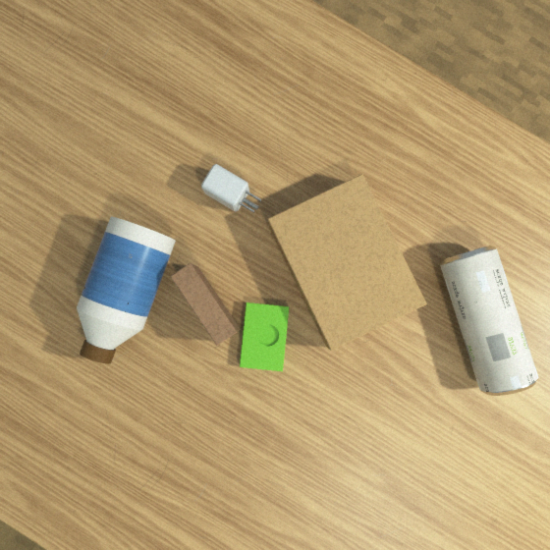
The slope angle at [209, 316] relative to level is 0°.
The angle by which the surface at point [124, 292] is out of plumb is 68°.
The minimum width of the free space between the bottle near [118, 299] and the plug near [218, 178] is 2.2 inches.
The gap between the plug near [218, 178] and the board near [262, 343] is 3.4 inches.
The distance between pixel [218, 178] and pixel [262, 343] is 6.5 inches.
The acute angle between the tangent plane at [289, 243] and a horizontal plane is 0°.
